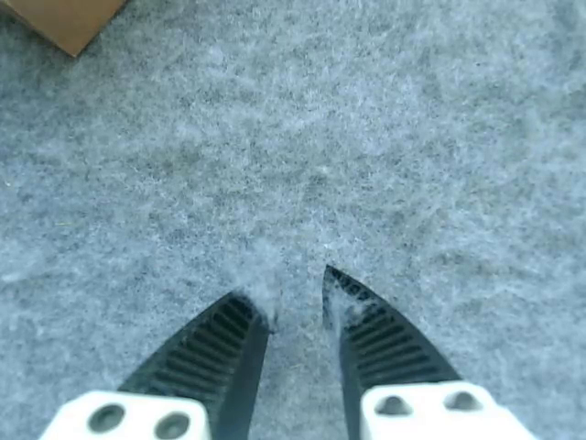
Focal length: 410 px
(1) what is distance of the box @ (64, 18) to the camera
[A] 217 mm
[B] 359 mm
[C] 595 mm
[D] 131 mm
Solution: [D] 131 mm
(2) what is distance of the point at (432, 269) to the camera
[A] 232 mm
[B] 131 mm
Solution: [B] 131 mm
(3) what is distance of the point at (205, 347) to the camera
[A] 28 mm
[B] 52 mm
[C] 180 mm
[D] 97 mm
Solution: [D] 97 mm
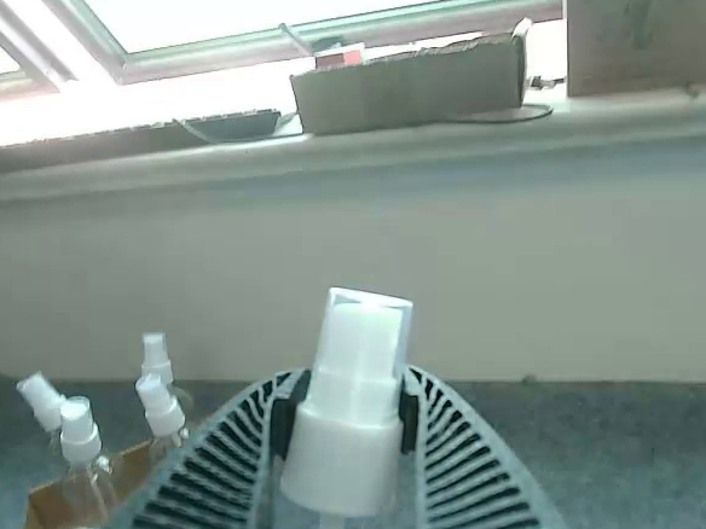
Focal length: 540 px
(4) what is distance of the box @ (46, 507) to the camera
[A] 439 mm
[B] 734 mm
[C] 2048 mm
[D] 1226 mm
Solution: [A] 439 mm
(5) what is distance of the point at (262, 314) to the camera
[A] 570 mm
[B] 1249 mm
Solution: [A] 570 mm
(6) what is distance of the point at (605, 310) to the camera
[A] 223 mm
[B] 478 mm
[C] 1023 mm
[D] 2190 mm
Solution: [B] 478 mm
